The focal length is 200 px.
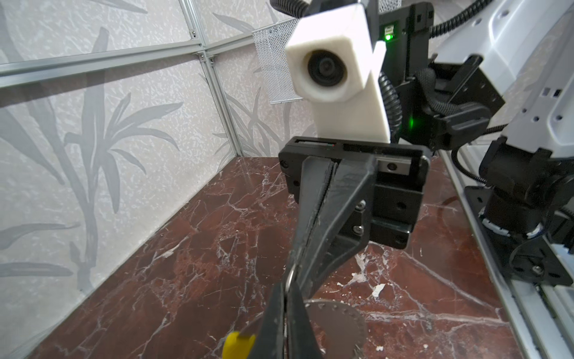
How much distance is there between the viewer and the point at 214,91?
2.514 feet

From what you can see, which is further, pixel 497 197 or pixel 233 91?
pixel 233 91

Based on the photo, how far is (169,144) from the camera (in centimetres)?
62.6

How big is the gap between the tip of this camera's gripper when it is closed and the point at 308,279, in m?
0.014

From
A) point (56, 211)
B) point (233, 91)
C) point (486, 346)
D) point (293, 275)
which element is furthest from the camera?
point (233, 91)

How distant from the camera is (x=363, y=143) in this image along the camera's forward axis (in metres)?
0.137

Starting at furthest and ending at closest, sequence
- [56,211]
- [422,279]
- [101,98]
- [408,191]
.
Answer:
[101,98] > [56,211] > [422,279] > [408,191]

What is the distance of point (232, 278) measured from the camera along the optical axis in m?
0.388

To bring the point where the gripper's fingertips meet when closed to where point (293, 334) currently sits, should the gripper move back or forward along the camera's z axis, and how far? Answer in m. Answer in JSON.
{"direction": "back", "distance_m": 0.030}

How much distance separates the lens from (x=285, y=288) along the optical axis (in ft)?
0.285

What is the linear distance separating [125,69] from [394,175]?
0.664 metres

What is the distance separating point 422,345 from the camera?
0.833 feet

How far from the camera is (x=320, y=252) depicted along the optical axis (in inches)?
4.12

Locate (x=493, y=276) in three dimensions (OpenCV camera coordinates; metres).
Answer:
(0.307, 0.136, 0.297)

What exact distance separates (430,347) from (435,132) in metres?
0.250

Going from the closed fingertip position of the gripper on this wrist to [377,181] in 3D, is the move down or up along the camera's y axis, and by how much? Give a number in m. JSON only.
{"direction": "up", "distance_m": 0.049}

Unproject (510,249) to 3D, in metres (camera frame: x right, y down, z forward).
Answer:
(0.348, 0.103, 0.311)

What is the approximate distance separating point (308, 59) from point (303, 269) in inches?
3.81

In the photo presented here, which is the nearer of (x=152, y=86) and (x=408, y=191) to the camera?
(x=408, y=191)

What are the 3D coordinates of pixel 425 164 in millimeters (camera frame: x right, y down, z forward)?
(83, -8, 119)

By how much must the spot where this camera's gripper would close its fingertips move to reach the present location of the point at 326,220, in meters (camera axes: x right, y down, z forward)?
(0.023, -0.029, 0.016)

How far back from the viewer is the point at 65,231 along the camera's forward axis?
0.421m

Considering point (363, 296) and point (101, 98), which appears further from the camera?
point (101, 98)

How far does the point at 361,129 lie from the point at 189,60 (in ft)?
2.434

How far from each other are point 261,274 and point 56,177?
0.454 meters

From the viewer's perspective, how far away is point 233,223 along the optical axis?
51.3cm

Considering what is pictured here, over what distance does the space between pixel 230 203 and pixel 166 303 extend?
0.864 ft
